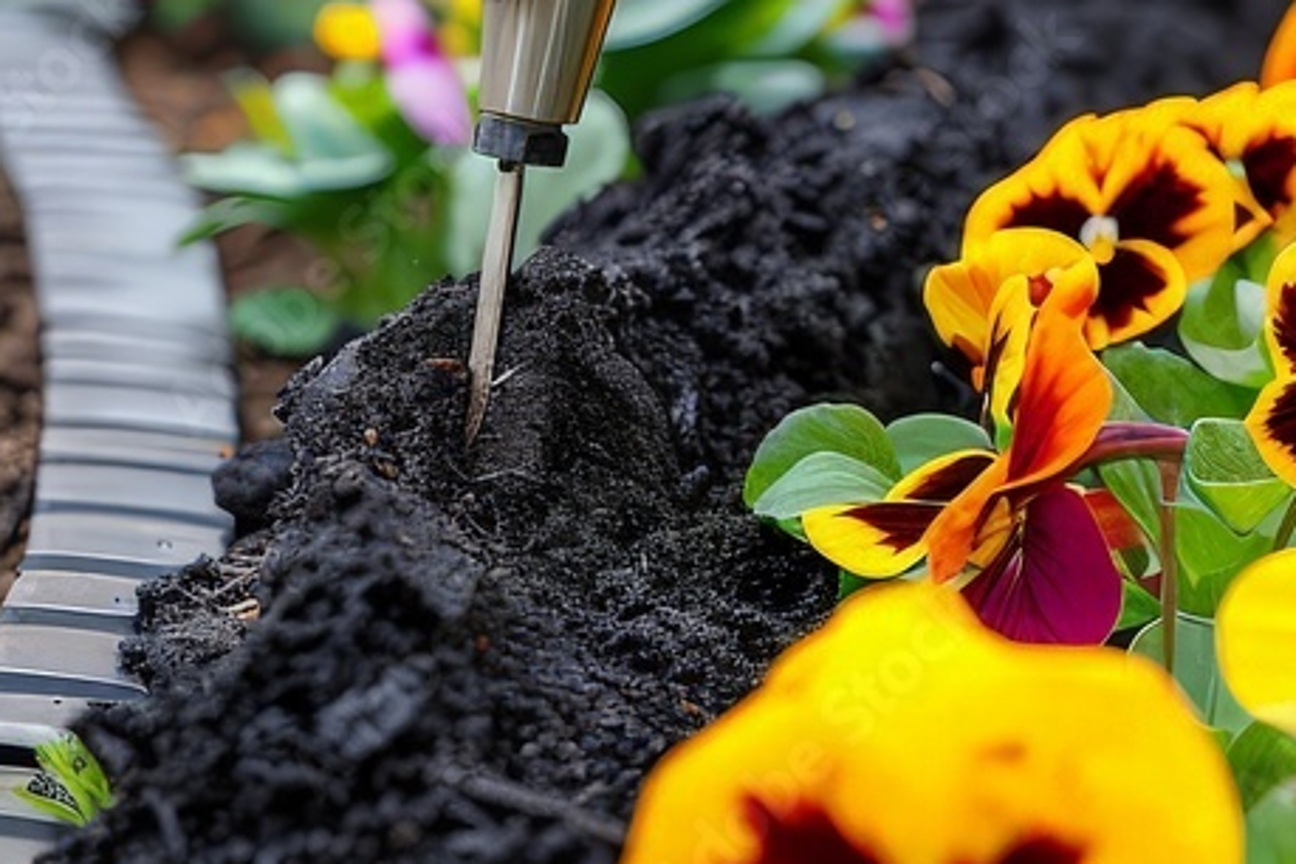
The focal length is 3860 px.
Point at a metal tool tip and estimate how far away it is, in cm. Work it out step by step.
Pixel: (495, 289)
Endpoints: (470, 441), (512, 165)
Size in pixels = √((512 − 470)² + (441 − 165)²) = 279 px
Physical size ≈ 5.2 cm
Distance from the camera = focal length × physical size / size in pixels = 3860 × 5.2 / 279 = 71.9 cm
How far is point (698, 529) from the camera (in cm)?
74.0
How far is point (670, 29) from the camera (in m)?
0.927
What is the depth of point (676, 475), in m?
0.753
